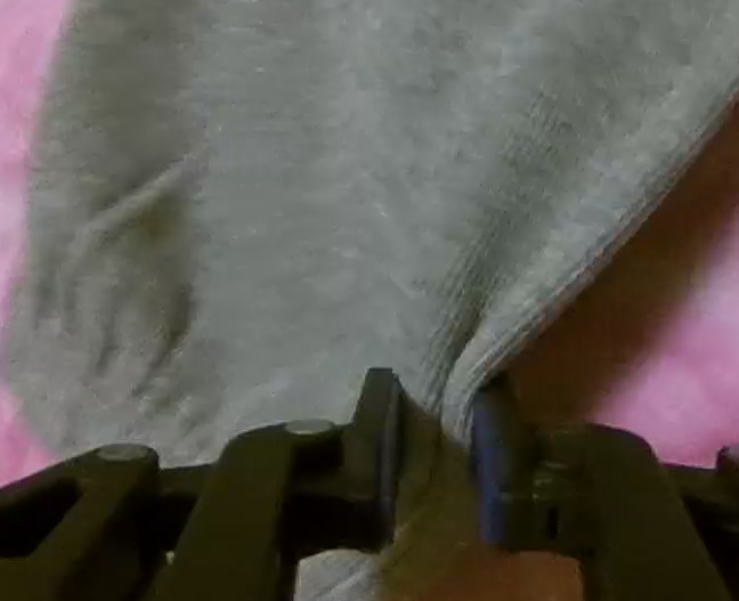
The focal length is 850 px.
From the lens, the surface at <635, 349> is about 16.6 centimetres away.
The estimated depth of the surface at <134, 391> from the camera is 19.8 centimetres.
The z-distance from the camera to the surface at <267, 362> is 18.3 centimetres.
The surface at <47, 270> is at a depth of 20.8 centimetres.
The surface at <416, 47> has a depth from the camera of 17.6 centimetres.
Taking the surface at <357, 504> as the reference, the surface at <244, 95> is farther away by 10.0 centimetres.
